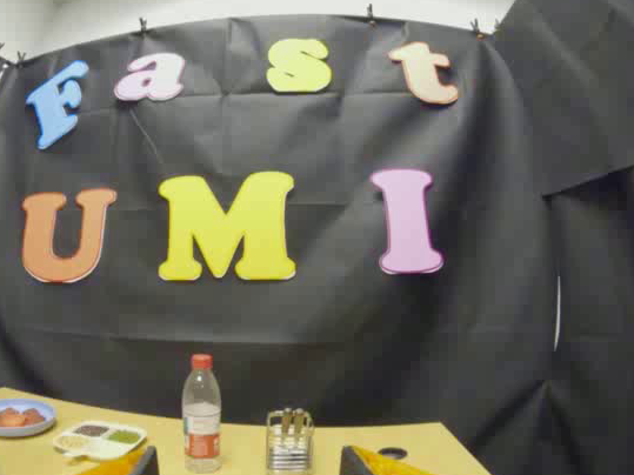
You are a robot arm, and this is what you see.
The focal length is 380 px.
How long would a straight line from the surface at (122,421) to the surface at (9,419) be?
a: 10.7 inches
b: 21.6 inches
a
The surface at (122,131) vs the surface at (122,421): is the first one farther from the camera?
a: Yes
b: No
a
Tell me which of the surface at (9,419) and the surface at (268,85) sits nearer to the lens.
a: the surface at (9,419)
b: the surface at (268,85)
a
